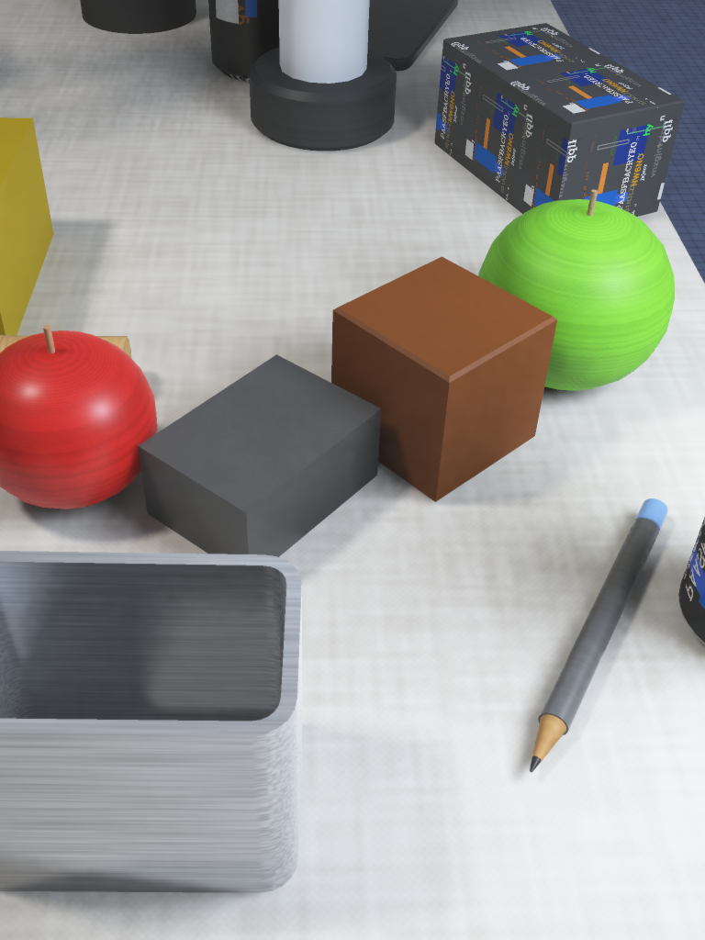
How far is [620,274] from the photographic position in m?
0.403

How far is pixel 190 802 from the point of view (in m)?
0.252

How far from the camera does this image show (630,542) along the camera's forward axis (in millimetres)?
374

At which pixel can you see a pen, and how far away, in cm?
(598, 630), 34.2 cm

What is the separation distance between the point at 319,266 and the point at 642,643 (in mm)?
263

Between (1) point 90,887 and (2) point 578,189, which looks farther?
(2) point 578,189

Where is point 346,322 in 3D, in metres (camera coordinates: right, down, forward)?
(-0.002, -0.055, 0.388)

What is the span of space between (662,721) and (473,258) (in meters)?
0.282

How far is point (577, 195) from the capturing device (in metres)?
0.543

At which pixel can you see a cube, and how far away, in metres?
(444, 371), 0.362 metres

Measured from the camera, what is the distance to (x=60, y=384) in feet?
1.156

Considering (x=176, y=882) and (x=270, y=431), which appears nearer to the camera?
(x=176, y=882)

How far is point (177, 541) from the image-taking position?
0.380m

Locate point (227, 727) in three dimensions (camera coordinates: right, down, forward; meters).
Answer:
(-0.028, 0.058, 0.235)

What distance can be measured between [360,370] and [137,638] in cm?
14.8

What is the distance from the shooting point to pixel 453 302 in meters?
0.395

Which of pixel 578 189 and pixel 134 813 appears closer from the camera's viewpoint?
pixel 134 813

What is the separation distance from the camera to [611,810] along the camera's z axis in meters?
0.305

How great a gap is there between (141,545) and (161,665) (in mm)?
86
